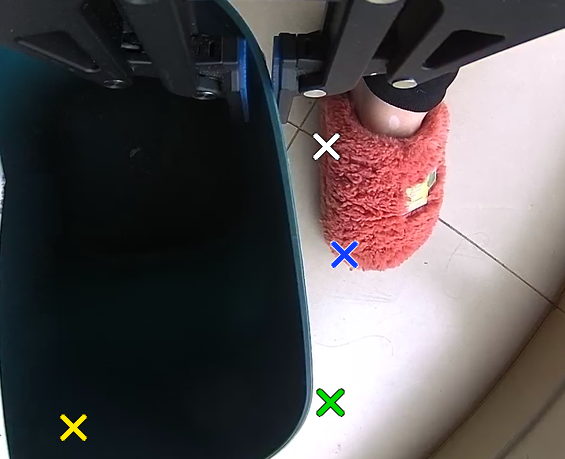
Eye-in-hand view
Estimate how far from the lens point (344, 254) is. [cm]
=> Looks like 43.4cm.
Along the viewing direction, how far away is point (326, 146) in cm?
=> About 38.8cm from the camera.
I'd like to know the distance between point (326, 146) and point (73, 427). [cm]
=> Best guess: 31.8cm.
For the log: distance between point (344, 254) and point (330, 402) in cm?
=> I'd say 24.2cm.
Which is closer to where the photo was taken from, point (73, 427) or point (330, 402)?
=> It's point (73, 427).
